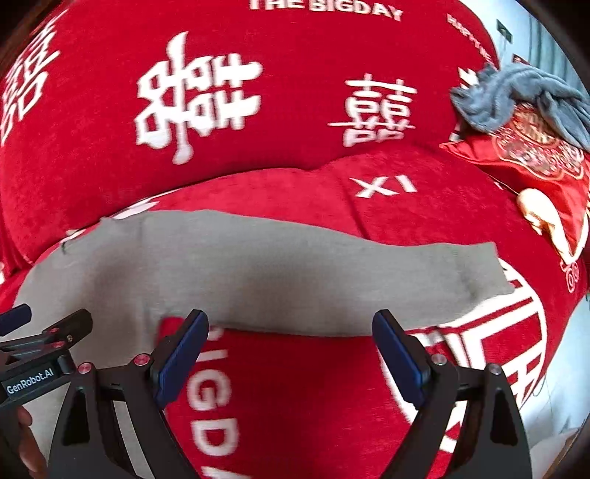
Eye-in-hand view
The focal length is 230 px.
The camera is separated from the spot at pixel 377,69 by 0.289 meters.
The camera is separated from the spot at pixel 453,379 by 0.054 meters.
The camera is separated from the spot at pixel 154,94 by 0.224 meters.
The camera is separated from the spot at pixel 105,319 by 0.174 meters.
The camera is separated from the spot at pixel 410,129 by 0.372 meters.
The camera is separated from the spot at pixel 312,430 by 0.124 meters.
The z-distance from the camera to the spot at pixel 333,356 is 0.161 meters.
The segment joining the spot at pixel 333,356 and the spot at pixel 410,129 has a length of 0.451 meters.
